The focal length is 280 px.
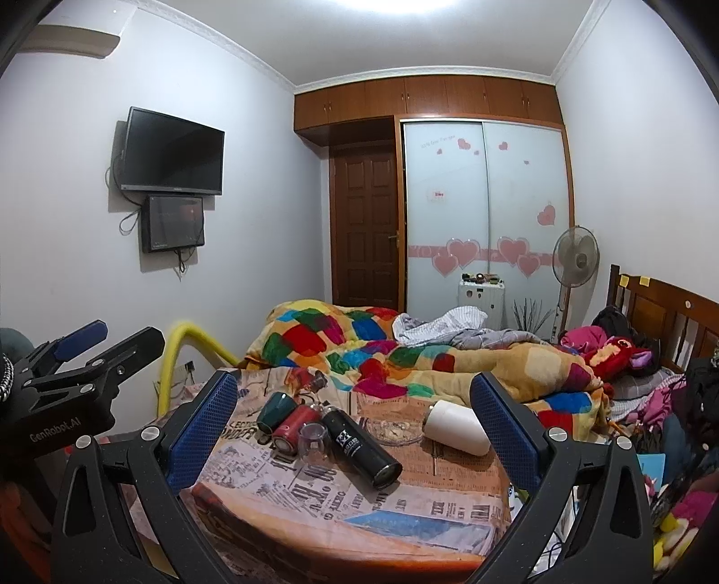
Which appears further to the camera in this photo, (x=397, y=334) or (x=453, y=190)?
(x=453, y=190)

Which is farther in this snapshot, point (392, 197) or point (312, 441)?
point (392, 197)

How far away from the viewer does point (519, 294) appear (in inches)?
78.79

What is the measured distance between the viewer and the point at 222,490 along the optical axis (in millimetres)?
365

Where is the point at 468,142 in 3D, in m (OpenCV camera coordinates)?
(0.968, -1.284, 1.896)

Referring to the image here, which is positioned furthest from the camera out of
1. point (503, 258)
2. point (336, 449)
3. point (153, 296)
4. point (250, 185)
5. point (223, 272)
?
point (503, 258)

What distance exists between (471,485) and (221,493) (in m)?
0.43

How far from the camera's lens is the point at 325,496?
0.37 m

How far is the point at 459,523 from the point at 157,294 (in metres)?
1.51

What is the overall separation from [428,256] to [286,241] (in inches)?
49.22

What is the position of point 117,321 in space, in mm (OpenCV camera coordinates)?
(-1092, 114, 956)

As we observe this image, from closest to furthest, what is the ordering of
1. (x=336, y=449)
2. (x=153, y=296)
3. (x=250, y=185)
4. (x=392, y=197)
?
1. (x=336, y=449)
2. (x=153, y=296)
3. (x=250, y=185)
4. (x=392, y=197)

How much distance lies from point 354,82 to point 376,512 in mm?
2876

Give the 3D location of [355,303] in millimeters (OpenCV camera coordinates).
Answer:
(46, 78, 3203)

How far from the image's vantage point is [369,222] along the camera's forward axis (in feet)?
9.65

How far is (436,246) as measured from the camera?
2200 millimetres

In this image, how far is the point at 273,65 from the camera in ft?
5.50

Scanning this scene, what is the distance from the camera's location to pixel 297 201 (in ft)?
8.37

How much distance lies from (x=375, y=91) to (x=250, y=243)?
5.694ft

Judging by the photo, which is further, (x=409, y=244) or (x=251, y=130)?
(x=409, y=244)

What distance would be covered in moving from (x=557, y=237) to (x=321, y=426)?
7.621 feet

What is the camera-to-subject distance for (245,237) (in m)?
1.87

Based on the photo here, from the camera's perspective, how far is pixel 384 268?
2992mm
